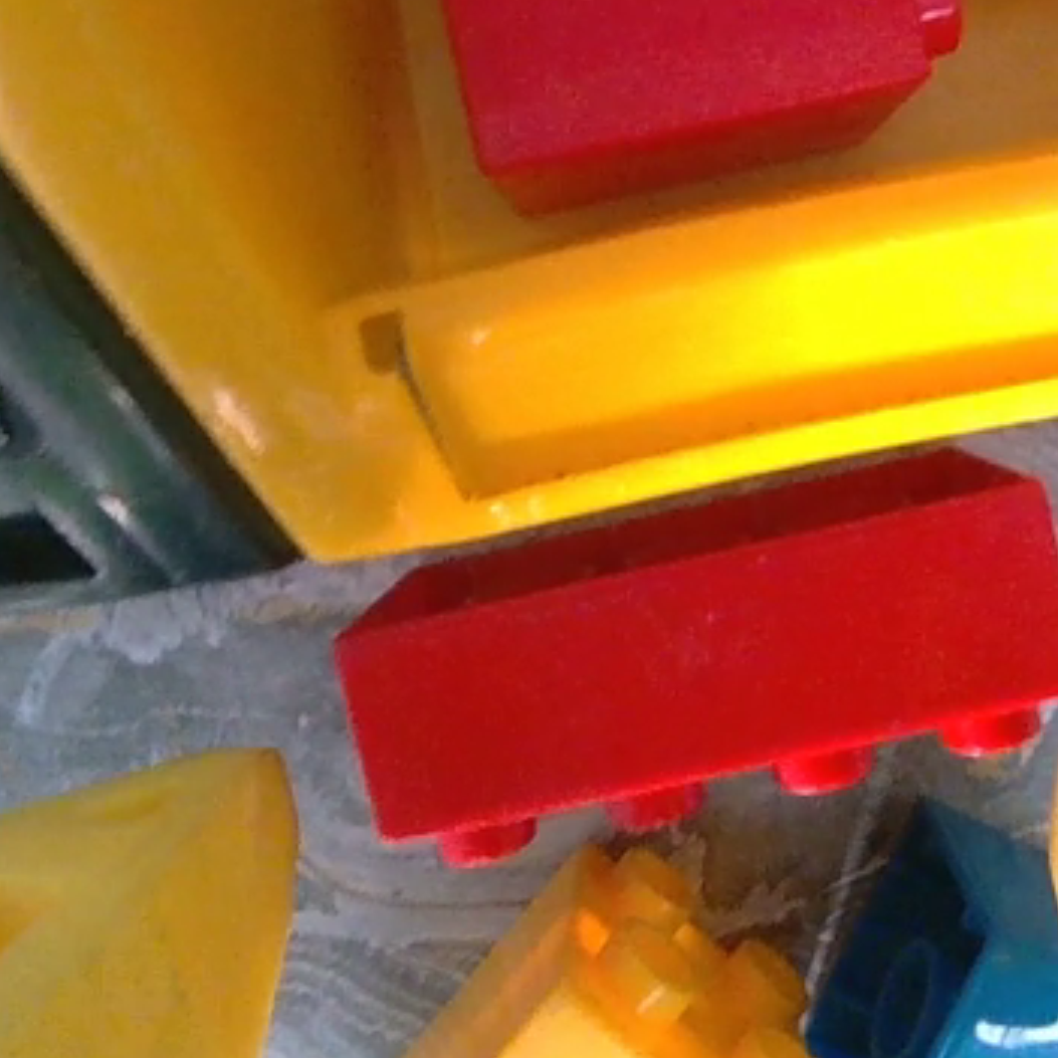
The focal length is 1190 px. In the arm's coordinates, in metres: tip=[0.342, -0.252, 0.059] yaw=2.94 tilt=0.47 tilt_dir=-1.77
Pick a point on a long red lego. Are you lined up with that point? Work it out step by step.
Long red lego: pixel (712, 649)
Going straight down, the gripper lands at: (667, 772)
Gap right in the picture ≈ 0.004 m
Gap up in the picture ≈ 0.011 m
Picture right, in the arm's axes = (cos(yaw), sin(yaw)) = (cos(2.94), sin(2.94)) = (-0.980, 0.200)
Picture up, in the arm's axes = (-sin(yaw), cos(yaw)) = (-0.200, -0.980)
Move = gap right × picture right + gap up × picture up = 0.004 × (-0.980, 0.200) + 0.011 × (-0.200, -0.980) = (-0.006, -0.010) m
Target = tip + move = (0.342, -0.252) + (-0.006, -0.010) = (0.336, -0.262) m
Distance to move = √((-0.006)² + (-0.010)²) = 0.012 m
Lined up (within 0.02 m)? 0.012 < 0.02, so yes
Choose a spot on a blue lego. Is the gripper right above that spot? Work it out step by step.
Blue lego: pixel (954, 996)
Going straight down, the gripper lands at: (667, 772)
Gap right in the picture ≈ 0.025 m
Gap up in the picture ≈ -0.021 m
Picture right, in the arm's axes = (cos(yaw), sin(yaw)) = (cos(2.94), sin(2.94)) = (-0.980, 0.200)
Picture up, in the arm's axes = (-sin(yaw), cos(yaw)) = (-0.200, -0.980)
Move = gap right × picture right + gap up × picture up = 0.025 × (-0.980, 0.200) + (-0.021) × (-0.200, -0.980) = (-0.020, 0.026) m
Target = tip + move = (0.342, -0.252) + (-0.020, 0.026) = (0.322, -0.226) m
Distance to move = √((-0.020)² + 0.026²) = 0.033 m
Lined up (within 0.02 m)? 0.033 ≥ 0.02, so no
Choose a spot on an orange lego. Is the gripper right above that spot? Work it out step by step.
Orange lego: pixel (607, 996)
Going straight down, the gripper lands at: (667, 772)
Gap right in the picture ≈ -0.006 m
Gap up in the picture ≈ -0.022 m
Picture right, in the arm's axes = (cos(yaw), sin(yaw)) = (cos(2.94), sin(2.94)) = (-0.980, 0.200)
Picture up, in the arm's axes = (-sin(yaw), cos(yaw)) = (-0.200, -0.980)
Move = gap right × picture right + gap up × picture up = -0.006 × (-0.980, 0.200) + (-0.022) × (-0.200, -0.980) = (0.010, 0.020) m
Target = tip + move = (0.342, -0.252) + (0.010, 0.020) = (0.352, -0.232) m
Distance to move = √(0.010² + 0.020²) = 0.022 m
Lined up (within 0.02 m)? 0.022 ≥ 0.02, so no
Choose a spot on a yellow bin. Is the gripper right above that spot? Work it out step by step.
Yellow bin: pixel (125, 1)
Going straight down, the gripper lands at: (667, 772)
Gap right in the picture ≈ -0.028 m
Gap up in the picture ≈ 0.054 m
Picture right, in the arm's axes = (cos(yaw), sin(yaw)) = (cos(2.94), sin(2.94)) = (-0.980, 0.200)
Picture up, in the arm's axes = (-sin(yaw), cos(yaw)) = (-0.200, -0.980)
Move = gap right × picture right + gap up × picture up = -0.028 × (-0.980, 0.200) + 0.054 × (-0.200, -0.980) = (0.017, -0.059) m
Target = tip + move = (0.342, -0.252) + (0.017, -0.059) = (0.359, -0.311) m
Distance to move = √(0.017² + (-0.059)²) = 0.061 m
Lined up (within 0.02 m)? 0.061 ≥ 0.02, so no
